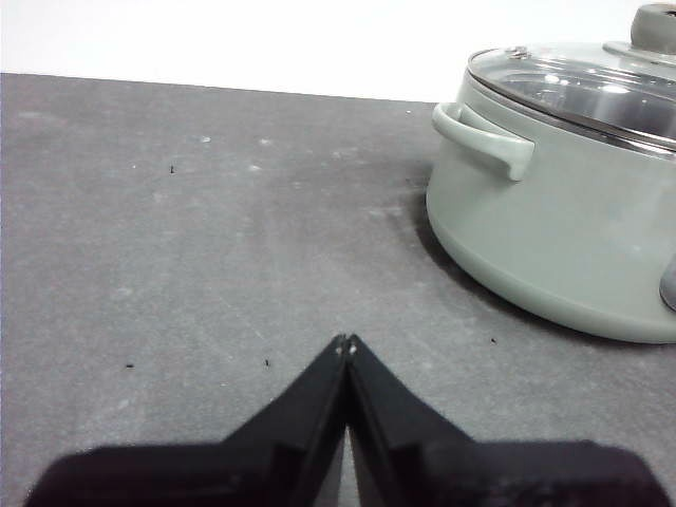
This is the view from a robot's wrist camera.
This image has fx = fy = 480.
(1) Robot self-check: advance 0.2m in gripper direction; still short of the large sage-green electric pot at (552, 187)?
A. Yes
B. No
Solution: B
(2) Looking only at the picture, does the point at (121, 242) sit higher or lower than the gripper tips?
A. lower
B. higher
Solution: B
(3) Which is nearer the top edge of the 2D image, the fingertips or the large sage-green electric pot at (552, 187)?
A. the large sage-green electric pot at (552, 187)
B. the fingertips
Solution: A
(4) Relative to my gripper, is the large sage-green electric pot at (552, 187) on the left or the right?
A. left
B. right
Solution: B
